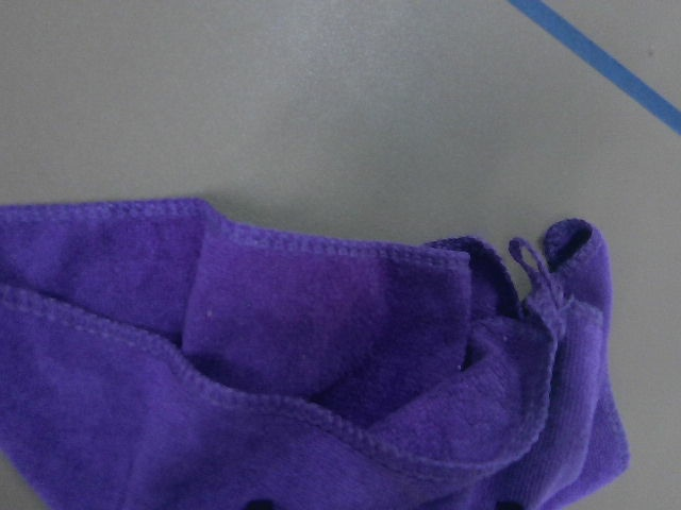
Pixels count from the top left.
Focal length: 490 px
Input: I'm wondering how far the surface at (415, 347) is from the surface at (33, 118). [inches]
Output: 5.7 inches
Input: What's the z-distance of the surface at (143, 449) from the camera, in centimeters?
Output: 14.8 centimeters
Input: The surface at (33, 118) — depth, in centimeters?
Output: 16.0 centimeters
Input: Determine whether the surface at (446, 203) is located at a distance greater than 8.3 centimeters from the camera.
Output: yes
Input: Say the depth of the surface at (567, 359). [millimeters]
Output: 153 millimeters
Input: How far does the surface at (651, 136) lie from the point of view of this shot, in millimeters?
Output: 220 millimeters
